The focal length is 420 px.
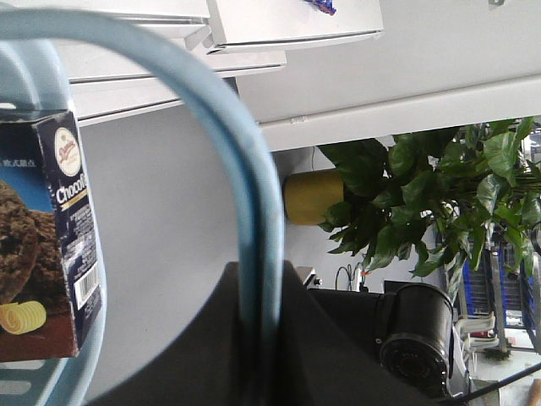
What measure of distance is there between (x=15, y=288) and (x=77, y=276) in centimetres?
2.4

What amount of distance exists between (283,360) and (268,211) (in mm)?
29

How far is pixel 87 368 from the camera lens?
21.6 centimetres

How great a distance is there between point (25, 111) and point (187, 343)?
165 mm

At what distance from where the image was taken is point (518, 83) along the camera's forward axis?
124.4 cm

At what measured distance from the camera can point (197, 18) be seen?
0.445m

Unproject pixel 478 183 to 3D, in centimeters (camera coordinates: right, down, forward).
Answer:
(82.0, -0.9, 159.3)

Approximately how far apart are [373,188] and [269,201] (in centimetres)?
180.3

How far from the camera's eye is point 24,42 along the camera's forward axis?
17.9 centimetres

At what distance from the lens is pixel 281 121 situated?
65.17 inches

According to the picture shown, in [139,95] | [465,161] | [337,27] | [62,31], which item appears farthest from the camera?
[465,161]

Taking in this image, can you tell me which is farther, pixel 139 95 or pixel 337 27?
pixel 139 95

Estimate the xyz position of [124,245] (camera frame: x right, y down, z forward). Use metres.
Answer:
(-0.388, 0.172, 1.204)

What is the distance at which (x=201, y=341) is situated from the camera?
0.074 meters

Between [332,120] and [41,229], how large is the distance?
1449mm

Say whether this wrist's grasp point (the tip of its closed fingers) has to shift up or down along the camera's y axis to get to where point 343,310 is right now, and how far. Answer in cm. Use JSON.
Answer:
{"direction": "down", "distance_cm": 10.5}

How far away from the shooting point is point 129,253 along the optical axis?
121.7cm

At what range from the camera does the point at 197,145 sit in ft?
5.022

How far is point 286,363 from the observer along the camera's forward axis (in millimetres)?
70

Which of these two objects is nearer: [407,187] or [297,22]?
[297,22]

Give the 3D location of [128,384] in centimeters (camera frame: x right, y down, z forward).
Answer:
(-1.9, 2.9, 6.1)

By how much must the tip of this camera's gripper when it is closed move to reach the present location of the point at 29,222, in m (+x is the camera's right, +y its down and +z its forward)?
(-0.095, -0.015, 0.053)

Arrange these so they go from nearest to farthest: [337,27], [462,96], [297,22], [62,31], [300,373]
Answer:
[300,373], [62,31], [297,22], [337,27], [462,96]

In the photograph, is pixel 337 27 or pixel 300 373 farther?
pixel 337 27

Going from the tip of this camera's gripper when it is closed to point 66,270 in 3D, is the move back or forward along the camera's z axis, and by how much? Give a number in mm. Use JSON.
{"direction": "forward", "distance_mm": 62}

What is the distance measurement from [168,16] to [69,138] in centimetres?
24.6

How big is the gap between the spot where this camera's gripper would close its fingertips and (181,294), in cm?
132.4
